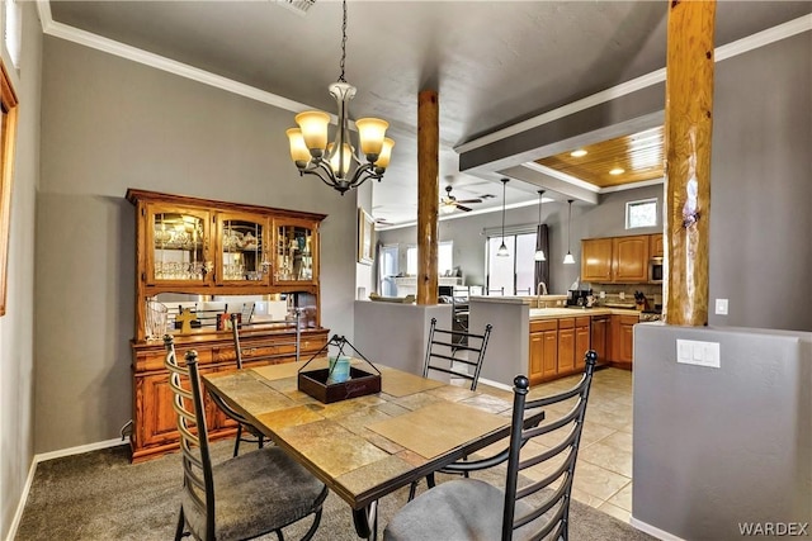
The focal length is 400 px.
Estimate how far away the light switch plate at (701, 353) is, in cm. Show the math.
Endpoints: (676, 351), (720, 356)
Real size ≈ 21.9 cm
Apparent size = √((720 - 676)² + (356 - 351)²) = 44 px
Depth = focal length × real size / apparent size = 400 × 21.9 / 44 = 199.1 cm
